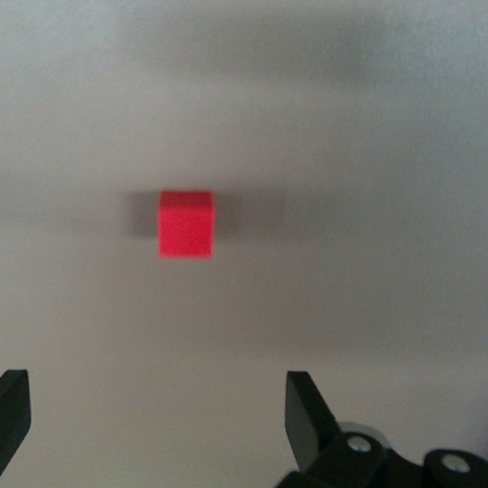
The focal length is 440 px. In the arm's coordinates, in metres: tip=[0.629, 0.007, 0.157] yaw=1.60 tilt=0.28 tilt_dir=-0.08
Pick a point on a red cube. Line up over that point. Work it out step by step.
Red cube: at (186, 218)
Where the gripper would land: (174, 257)
Error right in the picture ~ 0.008 m
Error up in the picture ~ 0.027 m
Picture right, in the arm's axes = (cos(yaw), sin(yaw)) = (cos(1.60), sin(1.60)) = (-0.029, 1.000)
Picture up, in the arm's axes = (-sin(yaw), cos(yaw)) = (-1.000, -0.029)
Move = error right * picture right + error up * picture up = 0.008 * (-0.029, 1.000) + 0.027 * (-1.000, -0.029) = (-0.027, 0.007) m
Goal = tip + move = (0.629, 0.007) + (-0.027, 0.007) = (0.602, 0.014) m
Length of the move = sqrt((-0.027)**2 + 0.007**2) = 0.028 m
Already lined up (within 0.02 m)? 0.028 >= 0.02, so no
